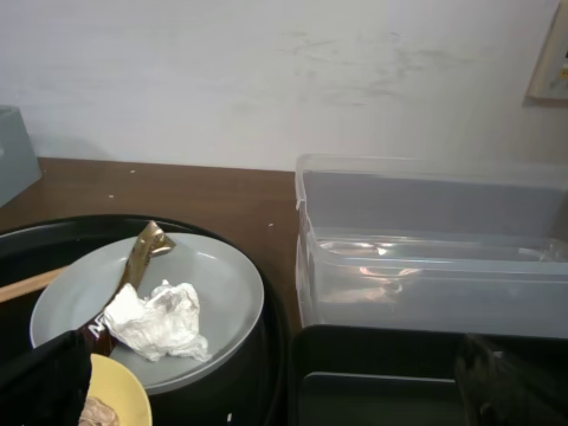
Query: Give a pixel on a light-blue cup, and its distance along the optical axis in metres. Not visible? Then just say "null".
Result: null
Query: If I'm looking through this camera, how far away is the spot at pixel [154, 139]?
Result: 0.614 metres
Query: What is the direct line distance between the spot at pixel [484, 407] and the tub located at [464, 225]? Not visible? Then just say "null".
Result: 0.401 metres
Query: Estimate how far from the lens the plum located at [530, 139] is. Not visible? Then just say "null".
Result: null
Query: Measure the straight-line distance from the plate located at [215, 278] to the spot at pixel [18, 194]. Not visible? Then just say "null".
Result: 0.347 metres
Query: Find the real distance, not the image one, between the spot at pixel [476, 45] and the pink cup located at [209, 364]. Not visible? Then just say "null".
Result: null
